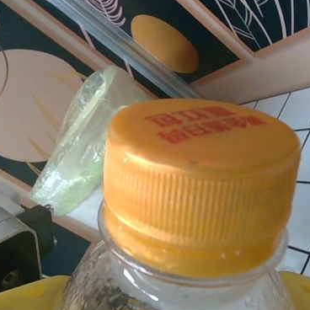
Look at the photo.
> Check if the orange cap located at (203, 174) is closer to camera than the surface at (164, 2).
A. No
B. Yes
B.
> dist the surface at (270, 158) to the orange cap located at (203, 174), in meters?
0.014 m
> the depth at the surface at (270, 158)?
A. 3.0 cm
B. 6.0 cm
B.
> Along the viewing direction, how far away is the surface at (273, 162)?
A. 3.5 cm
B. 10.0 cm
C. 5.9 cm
C.
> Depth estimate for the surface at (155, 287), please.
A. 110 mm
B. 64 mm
B.
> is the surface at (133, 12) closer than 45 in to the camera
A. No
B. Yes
B.
